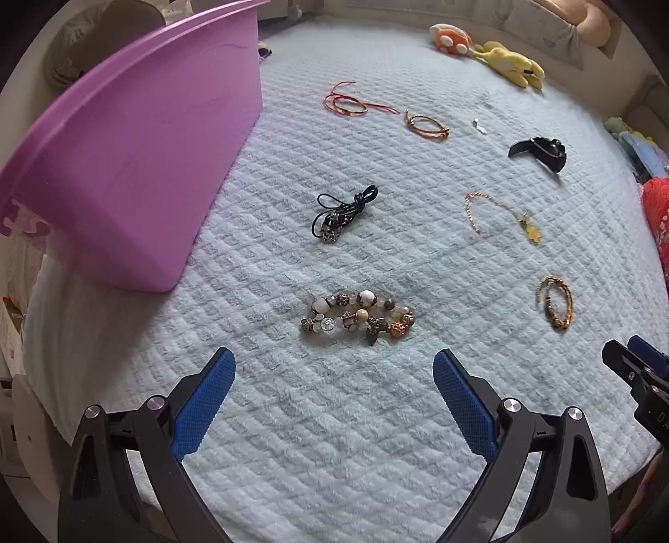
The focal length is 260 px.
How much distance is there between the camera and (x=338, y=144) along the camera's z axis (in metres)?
0.271

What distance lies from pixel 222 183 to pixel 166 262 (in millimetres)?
118

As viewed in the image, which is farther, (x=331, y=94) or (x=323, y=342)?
(x=331, y=94)

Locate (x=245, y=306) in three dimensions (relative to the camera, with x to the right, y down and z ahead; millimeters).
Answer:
(-70, 21, 193)

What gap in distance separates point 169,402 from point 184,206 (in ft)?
0.562

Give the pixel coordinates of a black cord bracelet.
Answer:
(341, 213)

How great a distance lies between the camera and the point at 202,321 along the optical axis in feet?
0.615

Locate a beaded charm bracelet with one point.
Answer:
[359,317]

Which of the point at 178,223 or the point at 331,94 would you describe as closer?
the point at 178,223

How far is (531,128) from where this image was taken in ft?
1.070

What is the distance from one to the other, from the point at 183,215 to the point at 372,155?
20.7 cm

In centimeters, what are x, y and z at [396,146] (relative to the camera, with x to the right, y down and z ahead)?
(7.4, -15.9, 27.2)

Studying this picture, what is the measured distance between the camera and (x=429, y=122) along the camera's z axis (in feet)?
0.988

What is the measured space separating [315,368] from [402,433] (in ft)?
0.266

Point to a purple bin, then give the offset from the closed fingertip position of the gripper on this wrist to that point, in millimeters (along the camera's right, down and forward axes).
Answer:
(134, 158), offset (-120, -107, -25)

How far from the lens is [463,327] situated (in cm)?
18.7

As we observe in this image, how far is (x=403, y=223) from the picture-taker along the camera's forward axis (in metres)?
0.226

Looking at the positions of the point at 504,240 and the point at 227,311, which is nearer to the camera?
the point at 227,311

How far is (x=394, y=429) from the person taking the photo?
0.158 meters

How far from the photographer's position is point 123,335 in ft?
0.585
